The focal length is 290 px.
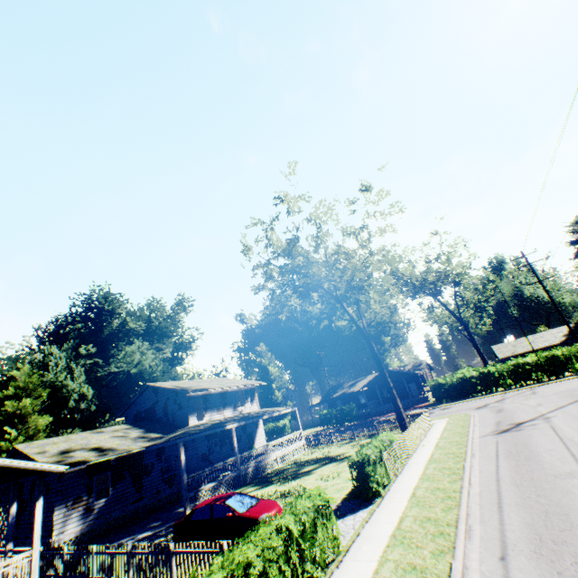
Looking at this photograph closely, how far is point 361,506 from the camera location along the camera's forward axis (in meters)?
12.2

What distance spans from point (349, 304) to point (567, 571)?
7294 cm

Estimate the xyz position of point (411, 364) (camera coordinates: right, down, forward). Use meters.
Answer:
(24.24, 14.94, 57.25)

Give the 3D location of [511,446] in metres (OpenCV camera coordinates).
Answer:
(11.21, 7.93, 14.55)

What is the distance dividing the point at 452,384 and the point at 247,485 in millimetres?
30819

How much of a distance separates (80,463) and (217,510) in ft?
36.4

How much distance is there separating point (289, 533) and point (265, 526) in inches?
30.0

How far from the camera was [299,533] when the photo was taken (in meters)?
7.57

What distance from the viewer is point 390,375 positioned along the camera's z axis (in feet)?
165

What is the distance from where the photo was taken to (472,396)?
125 feet

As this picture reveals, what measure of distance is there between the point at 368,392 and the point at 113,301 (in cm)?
4773

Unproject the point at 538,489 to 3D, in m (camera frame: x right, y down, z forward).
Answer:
(8.33, 6.67, 9.64)

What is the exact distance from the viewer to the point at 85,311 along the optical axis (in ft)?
143

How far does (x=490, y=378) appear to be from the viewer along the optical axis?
37438mm

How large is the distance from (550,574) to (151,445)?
859 inches

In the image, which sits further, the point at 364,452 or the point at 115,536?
the point at 115,536

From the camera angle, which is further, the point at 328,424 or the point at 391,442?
the point at 328,424

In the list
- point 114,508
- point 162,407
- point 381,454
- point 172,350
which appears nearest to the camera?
point 381,454

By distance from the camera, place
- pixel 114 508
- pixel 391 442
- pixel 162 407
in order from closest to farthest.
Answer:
pixel 391 442, pixel 114 508, pixel 162 407

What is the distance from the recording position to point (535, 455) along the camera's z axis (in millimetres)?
12555

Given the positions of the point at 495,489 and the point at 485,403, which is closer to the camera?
the point at 495,489

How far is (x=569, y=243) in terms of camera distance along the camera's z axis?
56594 mm

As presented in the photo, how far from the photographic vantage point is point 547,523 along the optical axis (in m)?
7.72
